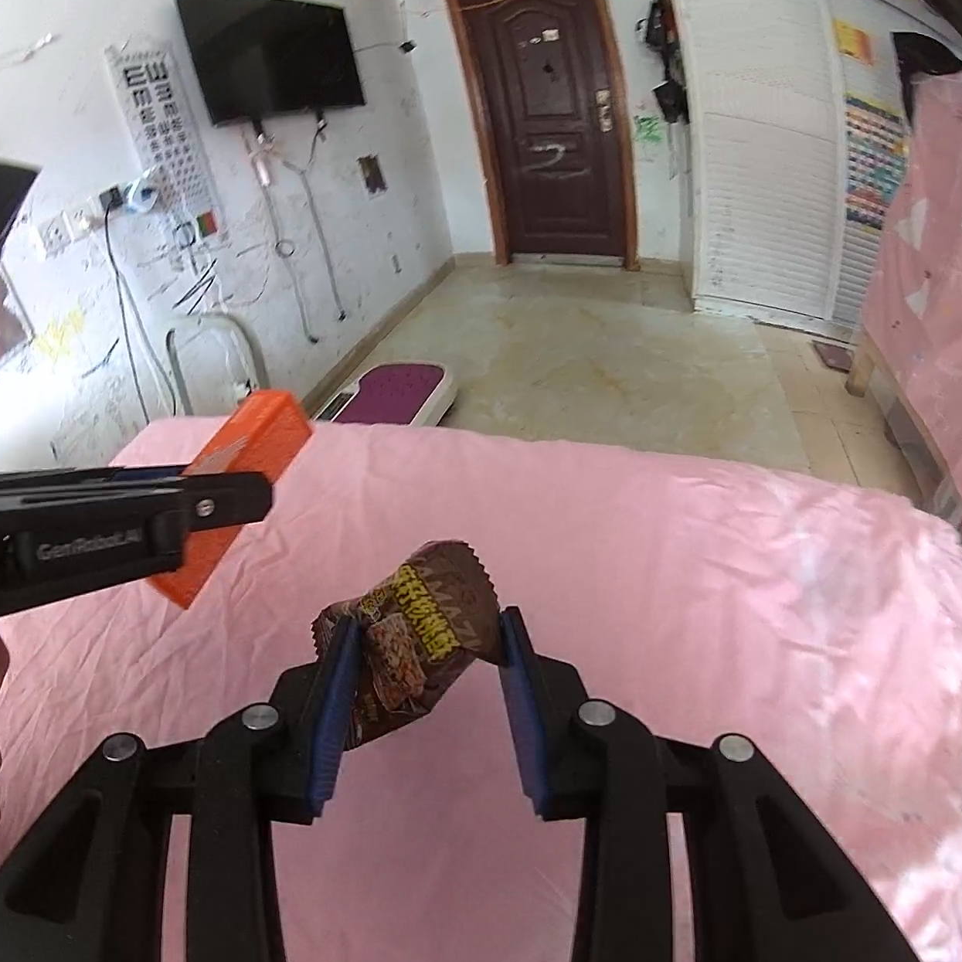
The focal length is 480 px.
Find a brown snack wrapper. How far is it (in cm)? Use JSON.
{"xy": [433, 619], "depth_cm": 10.9}
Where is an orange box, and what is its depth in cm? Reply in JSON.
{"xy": [266, 431], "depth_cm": 17.3}
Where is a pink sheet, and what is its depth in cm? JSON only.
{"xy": [807, 616], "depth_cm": 13.5}
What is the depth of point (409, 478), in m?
0.242
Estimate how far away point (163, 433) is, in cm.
33.7
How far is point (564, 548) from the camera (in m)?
0.189
